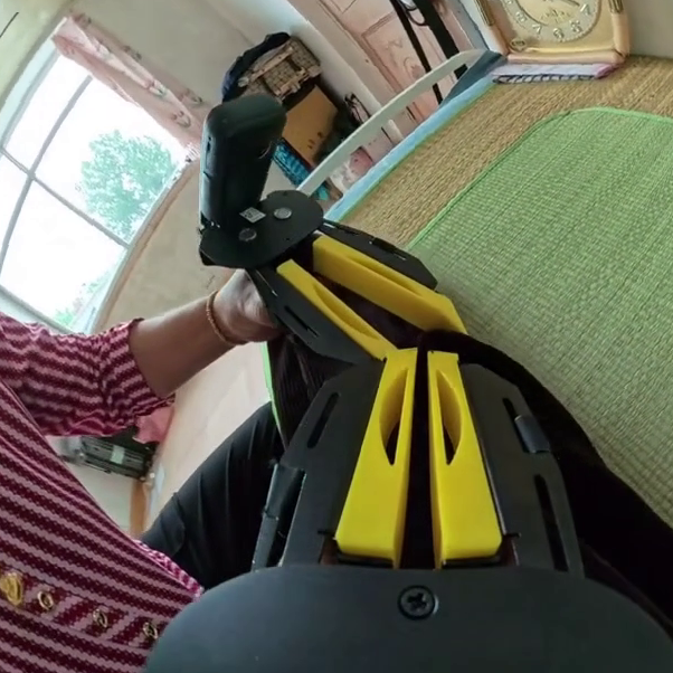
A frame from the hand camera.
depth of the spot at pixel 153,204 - 310.7 cm.
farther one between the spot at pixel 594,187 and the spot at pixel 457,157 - The spot at pixel 457,157.
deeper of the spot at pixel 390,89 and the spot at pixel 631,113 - The spot at pixel 390,89.
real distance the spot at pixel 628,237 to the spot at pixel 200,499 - 77.0 cm.
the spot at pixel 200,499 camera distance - 50.5 cm.
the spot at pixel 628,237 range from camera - 26.7 cm.
